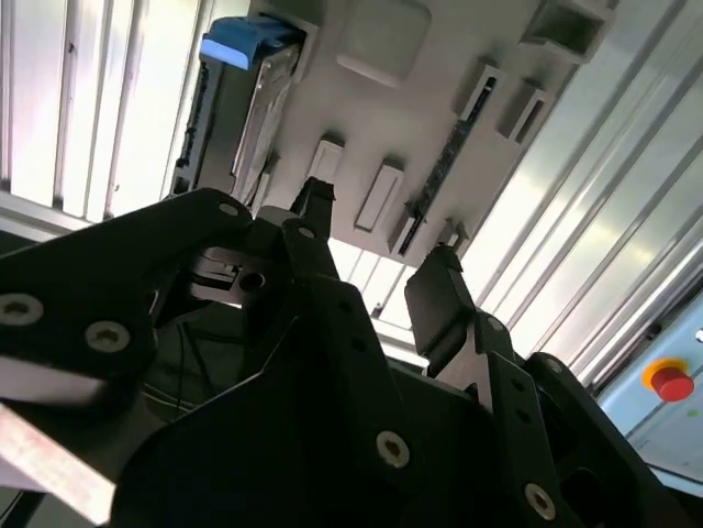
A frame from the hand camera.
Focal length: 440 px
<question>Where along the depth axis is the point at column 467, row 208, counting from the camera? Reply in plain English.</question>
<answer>The distance from the camera to the point at column 467, row 208 is 34.0 cm.</answer>
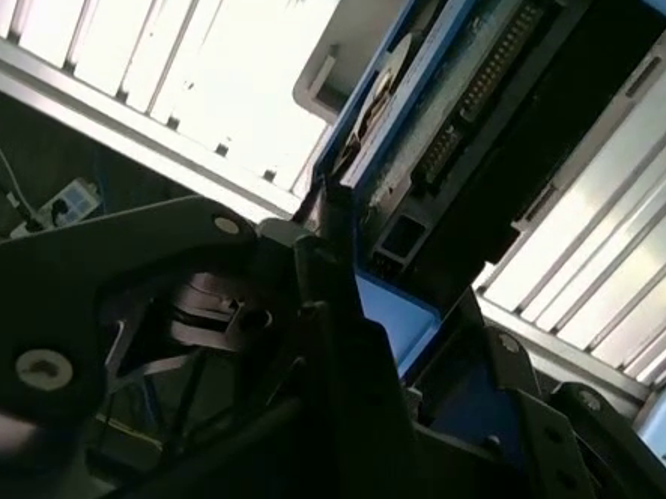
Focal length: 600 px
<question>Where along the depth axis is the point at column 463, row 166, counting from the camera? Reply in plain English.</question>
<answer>The distance from the camera to the point at column 463, row 166 is 11.5 cm.</answer>
